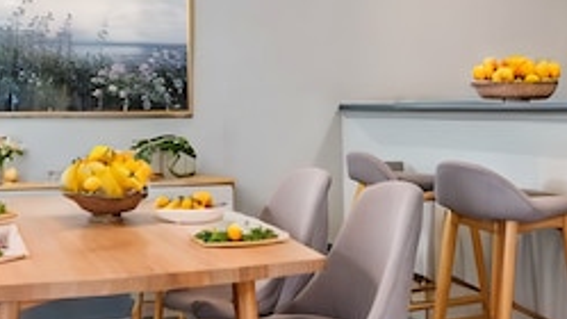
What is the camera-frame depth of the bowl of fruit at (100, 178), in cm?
238.1
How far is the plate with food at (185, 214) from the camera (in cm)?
243.4
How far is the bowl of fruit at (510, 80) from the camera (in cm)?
285.7
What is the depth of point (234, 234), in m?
2.04
